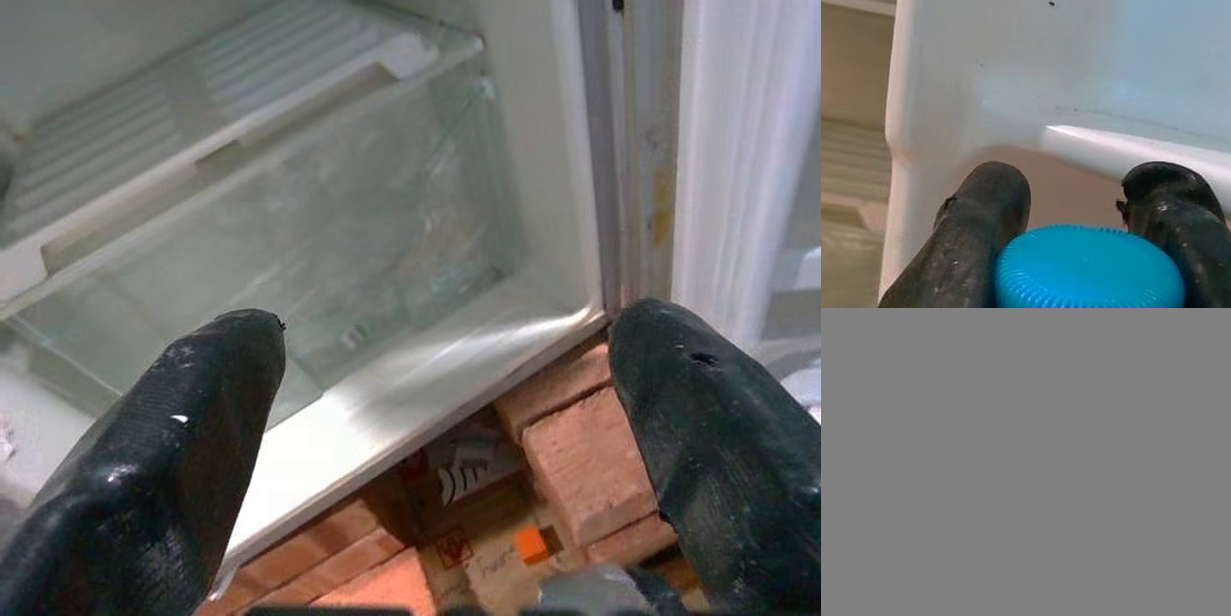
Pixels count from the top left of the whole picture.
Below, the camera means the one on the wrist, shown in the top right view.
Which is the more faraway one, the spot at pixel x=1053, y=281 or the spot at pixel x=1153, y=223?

spot at pixel x=1153, y=223

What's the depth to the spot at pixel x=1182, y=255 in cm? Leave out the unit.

7.0

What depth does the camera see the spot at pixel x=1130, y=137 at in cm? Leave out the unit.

10.4

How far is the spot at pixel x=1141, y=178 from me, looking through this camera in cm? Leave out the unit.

9.6

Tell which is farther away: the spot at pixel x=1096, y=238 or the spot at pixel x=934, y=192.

spot at pixel x=934, y=192

